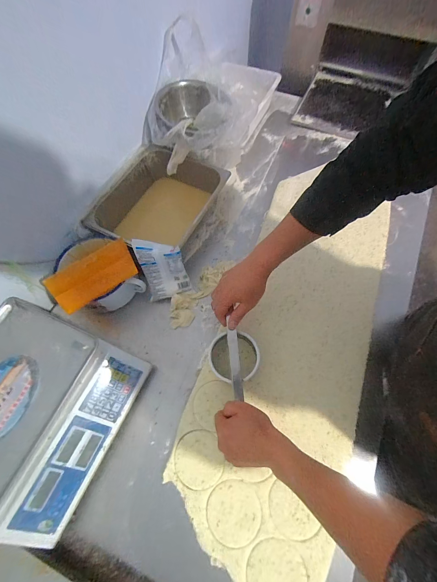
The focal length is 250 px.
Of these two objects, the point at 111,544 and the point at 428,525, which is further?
the point at 111,544

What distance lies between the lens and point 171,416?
53.4cm

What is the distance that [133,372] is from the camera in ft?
1.712

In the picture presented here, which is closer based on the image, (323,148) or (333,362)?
(333,362)

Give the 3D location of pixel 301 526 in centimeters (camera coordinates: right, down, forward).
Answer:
(14.9, 42.1, 44.8)

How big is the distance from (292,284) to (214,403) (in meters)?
0.341

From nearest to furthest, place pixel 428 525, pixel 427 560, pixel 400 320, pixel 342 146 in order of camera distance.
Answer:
pixel 427 560 → pixel 428 525 → pixel 400 320 → pixel 342 146

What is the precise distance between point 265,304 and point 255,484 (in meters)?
0.365

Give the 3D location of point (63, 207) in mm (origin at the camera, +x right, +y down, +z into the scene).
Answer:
(-360, -194, 580)

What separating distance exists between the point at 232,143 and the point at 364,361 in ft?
2.108

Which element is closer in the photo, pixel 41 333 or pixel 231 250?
pixel 41 333

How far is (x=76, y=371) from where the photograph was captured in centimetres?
46.9

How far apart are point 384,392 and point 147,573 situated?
0.583 metres

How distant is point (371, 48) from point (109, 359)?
135.8 cm

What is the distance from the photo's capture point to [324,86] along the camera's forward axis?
99.8 centimetres

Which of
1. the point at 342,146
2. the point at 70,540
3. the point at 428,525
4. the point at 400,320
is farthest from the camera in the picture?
the point at 342,146

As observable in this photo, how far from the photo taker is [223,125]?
0.643m

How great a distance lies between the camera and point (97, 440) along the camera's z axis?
47.0cm

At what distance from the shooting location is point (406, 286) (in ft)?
2.118

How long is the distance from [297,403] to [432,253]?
72.40 inches

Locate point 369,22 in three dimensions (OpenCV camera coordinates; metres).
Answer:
(0.508, -0.903, 0.842)

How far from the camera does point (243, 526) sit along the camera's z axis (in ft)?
1.472

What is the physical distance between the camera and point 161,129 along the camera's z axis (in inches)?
27.51
